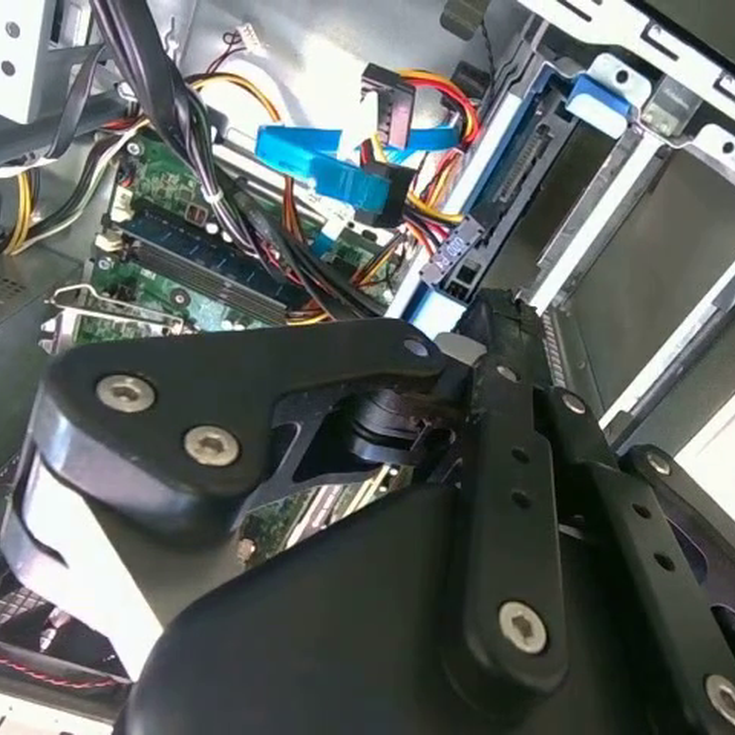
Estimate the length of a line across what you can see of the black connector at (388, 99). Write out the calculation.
True size ≈ 2.0 cm
Opposite edges: (388, 69), (388, 144)
Apparent size = 144 − 69 = 75 px
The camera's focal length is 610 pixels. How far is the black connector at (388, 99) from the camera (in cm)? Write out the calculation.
Depth = focal length × true size / apparent size = 610 × 2.0 / 75 = 16.3 cm
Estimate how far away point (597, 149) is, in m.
0.172
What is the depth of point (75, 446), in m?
0.066
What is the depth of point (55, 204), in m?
0.327
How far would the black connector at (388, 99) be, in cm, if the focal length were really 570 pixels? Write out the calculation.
Depth = focal length × true size / apparent size = 570 × 2.0 / 75 = 15.2 cm
